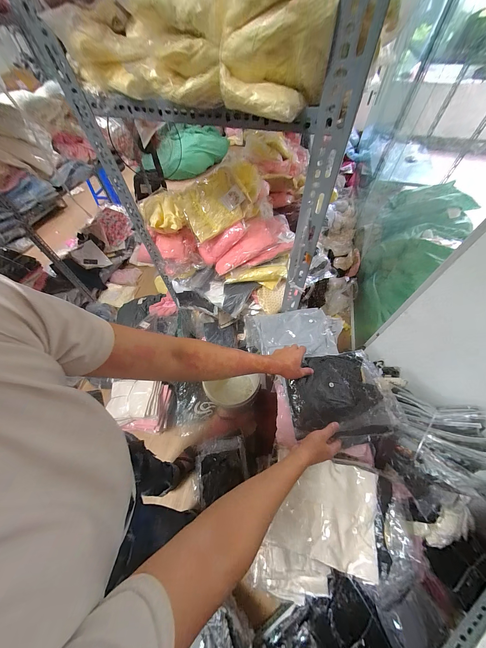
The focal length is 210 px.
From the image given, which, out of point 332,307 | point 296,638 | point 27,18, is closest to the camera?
point 27,18

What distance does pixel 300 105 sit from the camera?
1.126 feet

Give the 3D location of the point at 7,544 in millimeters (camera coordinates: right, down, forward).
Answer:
(-167, 156, 152)

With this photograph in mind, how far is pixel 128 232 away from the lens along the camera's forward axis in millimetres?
2021

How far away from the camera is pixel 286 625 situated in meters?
0.823

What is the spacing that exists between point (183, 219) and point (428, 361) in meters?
1.027

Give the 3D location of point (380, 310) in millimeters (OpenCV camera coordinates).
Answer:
(968, -98, 1505)

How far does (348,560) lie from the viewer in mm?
506

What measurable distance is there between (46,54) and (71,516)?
0.807 metres

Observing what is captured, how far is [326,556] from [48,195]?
2018 mm

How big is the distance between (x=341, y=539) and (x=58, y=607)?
63.5cm

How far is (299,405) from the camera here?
1.934 feet

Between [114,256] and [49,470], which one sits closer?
[49,470]

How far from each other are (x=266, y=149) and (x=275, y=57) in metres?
0.988

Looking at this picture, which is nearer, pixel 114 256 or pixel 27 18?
pixel 27 18

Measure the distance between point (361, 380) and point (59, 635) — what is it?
653 mm

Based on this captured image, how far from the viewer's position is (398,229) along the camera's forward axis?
170.2 centimetres

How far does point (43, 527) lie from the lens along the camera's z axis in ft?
0.581

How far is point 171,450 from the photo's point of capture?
118.8cm

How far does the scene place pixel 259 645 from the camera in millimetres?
787

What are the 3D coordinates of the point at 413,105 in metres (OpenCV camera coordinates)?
(1.272, -1.636, 1.600)

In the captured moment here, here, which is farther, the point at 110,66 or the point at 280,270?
the point at 280,270

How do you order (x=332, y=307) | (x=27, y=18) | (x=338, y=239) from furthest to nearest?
(x=338, y=239) → (x=332, y=307) → (x=27, y=18)
